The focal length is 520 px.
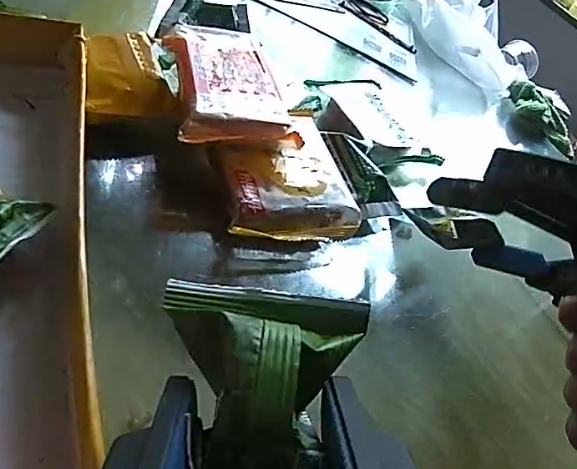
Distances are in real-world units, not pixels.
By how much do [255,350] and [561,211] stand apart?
172mm

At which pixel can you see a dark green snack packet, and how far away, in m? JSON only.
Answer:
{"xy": [270, 382], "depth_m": 0.104}

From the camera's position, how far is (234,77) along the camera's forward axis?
0.285 metres

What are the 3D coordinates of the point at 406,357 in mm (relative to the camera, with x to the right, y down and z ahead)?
(70, 72, 294)

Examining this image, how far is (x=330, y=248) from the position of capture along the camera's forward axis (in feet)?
1.072

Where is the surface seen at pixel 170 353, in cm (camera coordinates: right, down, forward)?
(-5.5, 5.5, 23.1)

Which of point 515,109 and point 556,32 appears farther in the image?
point 556,32

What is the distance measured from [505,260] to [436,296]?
0.055 metres

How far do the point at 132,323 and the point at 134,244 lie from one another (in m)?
0.048

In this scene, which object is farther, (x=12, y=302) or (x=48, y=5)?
(x=48, y=5)

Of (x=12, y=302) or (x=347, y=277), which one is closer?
(x=12, y=302)

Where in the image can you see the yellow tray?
(73, 249)

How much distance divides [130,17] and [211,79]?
16.8 cm

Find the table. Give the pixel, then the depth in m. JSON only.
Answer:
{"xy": [428, 349], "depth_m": 0.307}

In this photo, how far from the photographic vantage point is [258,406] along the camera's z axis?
10.2cm

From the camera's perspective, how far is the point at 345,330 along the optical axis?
0.399 feet

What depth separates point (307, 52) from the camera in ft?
1.527

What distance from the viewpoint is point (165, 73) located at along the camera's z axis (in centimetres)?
28.6

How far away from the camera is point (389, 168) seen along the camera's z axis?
0.395 metres

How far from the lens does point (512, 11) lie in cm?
148.5
